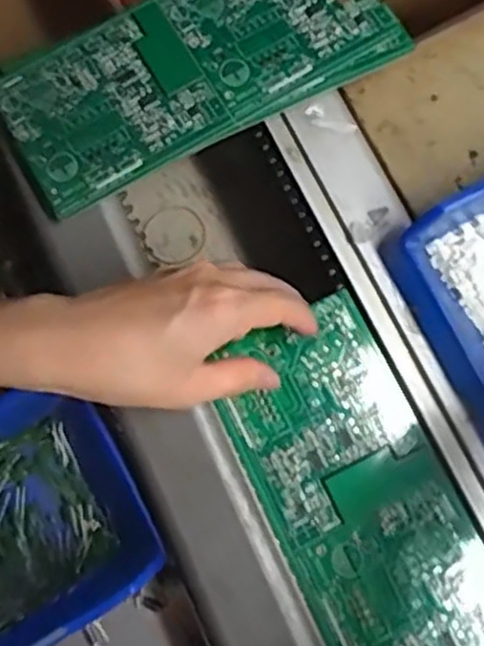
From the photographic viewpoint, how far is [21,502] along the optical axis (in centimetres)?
43.7

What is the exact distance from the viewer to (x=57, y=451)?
443mm

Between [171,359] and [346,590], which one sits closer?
[171,359]

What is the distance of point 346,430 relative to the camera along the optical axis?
412 millimetres

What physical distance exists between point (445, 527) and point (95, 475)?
19.2 cm

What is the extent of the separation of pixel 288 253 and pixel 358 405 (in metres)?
0.34

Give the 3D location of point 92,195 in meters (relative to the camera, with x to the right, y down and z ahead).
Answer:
(-0.082, -0.069, 0.394)

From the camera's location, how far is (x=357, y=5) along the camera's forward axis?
41.0cm

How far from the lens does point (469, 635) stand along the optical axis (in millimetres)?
401

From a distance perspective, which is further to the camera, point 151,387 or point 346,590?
point 346,590

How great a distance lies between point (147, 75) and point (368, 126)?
0.456ft

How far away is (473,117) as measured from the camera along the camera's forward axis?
17.41 inches

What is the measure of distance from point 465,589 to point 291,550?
0.295 ft

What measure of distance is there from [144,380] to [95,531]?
5.58 inches

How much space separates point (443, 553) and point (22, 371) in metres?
0.23

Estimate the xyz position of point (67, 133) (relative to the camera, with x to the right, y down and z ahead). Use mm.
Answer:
(-97, -105, 397)

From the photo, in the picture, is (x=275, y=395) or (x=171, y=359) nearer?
(x=171, y=359)

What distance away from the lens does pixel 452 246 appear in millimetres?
411

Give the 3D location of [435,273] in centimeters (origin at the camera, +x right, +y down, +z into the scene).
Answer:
(10.6, -2.8, 41.0)

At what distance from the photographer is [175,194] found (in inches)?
20.78

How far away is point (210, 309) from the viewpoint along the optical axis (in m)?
0.34
